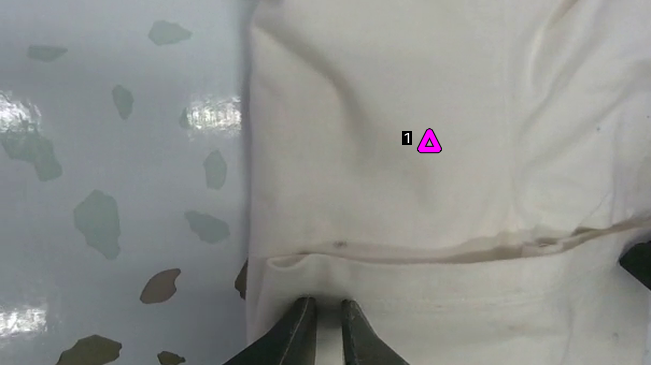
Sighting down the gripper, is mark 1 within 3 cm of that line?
no
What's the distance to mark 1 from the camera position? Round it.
16 cm
